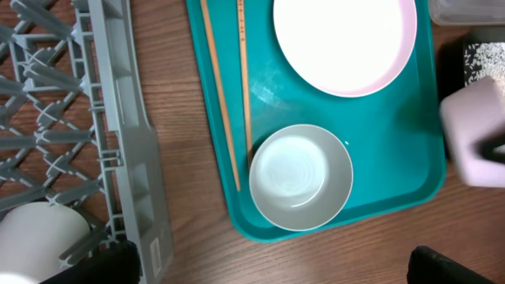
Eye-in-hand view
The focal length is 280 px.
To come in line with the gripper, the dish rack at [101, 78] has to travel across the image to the right.
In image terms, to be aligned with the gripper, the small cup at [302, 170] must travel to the left.
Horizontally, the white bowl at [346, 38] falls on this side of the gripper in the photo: right
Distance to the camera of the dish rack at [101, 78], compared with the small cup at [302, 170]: closer.
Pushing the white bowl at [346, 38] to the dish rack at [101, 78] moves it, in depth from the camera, closer
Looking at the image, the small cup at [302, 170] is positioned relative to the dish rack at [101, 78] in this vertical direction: down.
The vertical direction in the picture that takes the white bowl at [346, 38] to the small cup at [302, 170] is down.
